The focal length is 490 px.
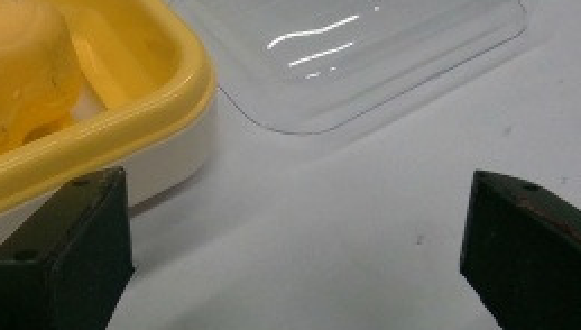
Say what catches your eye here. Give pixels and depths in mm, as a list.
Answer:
- dish (144, 111): 106 mm
- lid (357, 19): 194 mm

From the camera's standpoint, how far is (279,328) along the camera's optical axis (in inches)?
4.47

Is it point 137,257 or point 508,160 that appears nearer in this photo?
point 137,257

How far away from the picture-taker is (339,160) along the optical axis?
0.484ft

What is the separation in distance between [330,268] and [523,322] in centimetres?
5.1

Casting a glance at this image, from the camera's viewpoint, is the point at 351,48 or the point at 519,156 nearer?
the point at 519,156

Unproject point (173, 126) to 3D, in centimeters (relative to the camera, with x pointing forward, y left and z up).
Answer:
(11.1, 2.7, 0.9)

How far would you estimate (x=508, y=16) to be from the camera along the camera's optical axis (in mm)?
201

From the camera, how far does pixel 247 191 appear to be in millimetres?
138

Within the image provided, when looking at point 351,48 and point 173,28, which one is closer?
point 173,28

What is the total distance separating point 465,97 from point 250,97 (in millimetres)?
72

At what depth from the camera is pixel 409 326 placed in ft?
0.38

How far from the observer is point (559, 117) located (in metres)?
0.17

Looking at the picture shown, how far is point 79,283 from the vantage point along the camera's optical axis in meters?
0.07

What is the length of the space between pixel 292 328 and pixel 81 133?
0.213ft

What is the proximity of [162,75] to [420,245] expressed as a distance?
3.26 inches

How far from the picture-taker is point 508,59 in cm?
18.4

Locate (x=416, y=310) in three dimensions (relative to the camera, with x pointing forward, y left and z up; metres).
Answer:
(0.119, -0.030, -0.035)
